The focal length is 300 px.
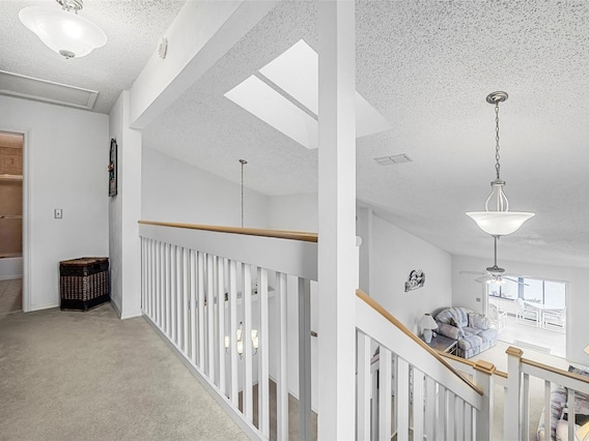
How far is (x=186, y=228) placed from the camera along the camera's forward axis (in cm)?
205

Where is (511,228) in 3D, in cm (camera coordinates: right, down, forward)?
(156, 6, 209)

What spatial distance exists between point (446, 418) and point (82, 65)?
12.4 ft

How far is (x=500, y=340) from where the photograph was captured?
7588 millimetres

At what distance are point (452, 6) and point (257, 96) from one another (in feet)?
6.71

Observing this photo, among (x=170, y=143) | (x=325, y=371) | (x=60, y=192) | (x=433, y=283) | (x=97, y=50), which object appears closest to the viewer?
(x=325, y=371)

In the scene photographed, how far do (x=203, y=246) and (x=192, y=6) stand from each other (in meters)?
1.41

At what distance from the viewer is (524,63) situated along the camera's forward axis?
5.54 ft

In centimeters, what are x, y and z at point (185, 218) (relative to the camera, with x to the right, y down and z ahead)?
(-185, -3, 521)

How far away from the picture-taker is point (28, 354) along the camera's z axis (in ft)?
7.67

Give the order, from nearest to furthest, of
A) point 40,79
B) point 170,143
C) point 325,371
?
point 325,371 < point 40,79 < point 170,143

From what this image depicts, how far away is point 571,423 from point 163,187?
5.32 metres

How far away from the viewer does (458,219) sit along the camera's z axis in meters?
4.56

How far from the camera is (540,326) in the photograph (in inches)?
302

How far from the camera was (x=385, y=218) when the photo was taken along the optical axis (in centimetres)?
568

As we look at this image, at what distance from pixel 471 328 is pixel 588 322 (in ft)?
7.24

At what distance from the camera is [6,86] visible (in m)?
3.09

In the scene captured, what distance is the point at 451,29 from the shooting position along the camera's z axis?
1.61m

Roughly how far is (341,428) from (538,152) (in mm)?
2684

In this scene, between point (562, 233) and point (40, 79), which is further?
point (562, 233)

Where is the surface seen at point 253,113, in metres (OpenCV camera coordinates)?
(-0.42, -1.11, 3.13)

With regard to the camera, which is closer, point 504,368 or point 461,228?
point 461,228

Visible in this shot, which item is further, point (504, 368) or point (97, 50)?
point (504, 368)
